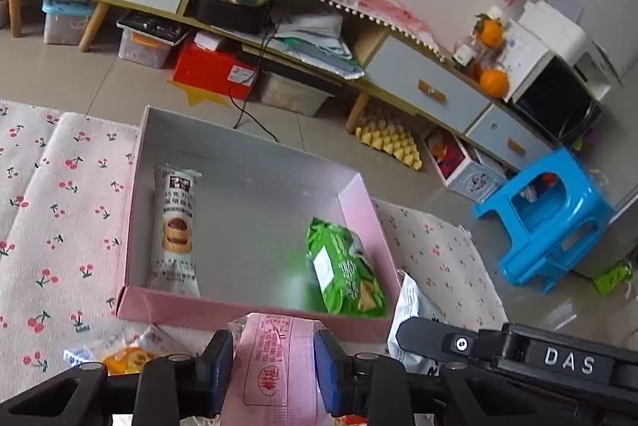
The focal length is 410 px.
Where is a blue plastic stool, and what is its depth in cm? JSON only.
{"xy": [555, 230], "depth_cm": 112.8}
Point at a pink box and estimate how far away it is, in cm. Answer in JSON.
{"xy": [259, 193], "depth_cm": 42.1}
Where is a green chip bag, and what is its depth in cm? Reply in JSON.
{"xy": [346, 279], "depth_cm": 32.7}
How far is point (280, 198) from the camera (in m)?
0.433
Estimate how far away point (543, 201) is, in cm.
142.8
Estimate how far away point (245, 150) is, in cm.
41.0
